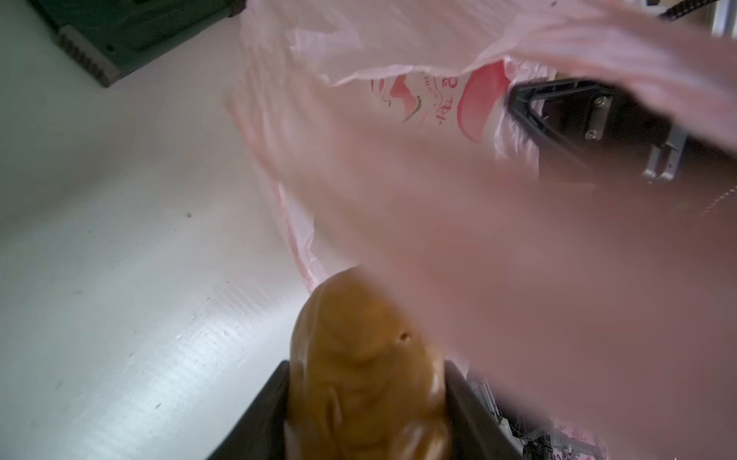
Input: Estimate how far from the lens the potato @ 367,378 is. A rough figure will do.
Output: It's roughly 7 cm from the lens.
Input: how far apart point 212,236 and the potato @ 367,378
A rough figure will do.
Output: Around 20 cm.
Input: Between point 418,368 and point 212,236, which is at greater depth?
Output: Farther: point 212,236
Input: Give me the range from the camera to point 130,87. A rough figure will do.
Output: The depth is 18 cm.
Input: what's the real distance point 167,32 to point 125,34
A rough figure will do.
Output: approx 3 cm
